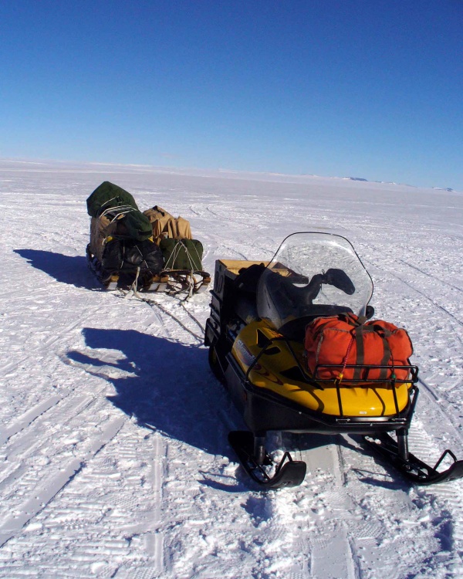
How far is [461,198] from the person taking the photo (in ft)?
208

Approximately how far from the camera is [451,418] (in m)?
4.11

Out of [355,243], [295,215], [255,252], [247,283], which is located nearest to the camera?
[247,283]

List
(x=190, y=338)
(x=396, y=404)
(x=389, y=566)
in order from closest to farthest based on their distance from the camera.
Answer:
(x=389, y=566) → (x=396, y=404) → (x=190, y=338)

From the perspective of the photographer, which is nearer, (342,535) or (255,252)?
(342,535)

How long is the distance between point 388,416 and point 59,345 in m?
3.28

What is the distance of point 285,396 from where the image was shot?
9.81 ft

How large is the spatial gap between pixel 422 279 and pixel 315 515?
719 centimetres

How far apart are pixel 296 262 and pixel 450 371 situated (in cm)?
225

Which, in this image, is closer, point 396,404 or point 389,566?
point 389,566

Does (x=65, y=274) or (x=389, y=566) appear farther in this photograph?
(x=65, y=274)

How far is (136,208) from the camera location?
8.16m

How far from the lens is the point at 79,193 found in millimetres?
22172

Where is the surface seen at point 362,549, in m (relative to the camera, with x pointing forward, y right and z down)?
(2.58, 0.60, 1.20)

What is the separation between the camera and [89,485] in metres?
2.94

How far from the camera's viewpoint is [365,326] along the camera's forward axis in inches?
121

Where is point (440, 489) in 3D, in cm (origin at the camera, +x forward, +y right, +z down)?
(309, 116, 110)

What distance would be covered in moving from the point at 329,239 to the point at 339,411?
142 cm

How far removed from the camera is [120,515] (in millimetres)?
2699

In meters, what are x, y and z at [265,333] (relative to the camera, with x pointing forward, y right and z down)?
(3.46, 0.21, 0.27)

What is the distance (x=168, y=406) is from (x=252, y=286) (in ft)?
3.54

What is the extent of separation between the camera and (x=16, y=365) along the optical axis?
461 cm

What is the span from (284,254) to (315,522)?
179cm
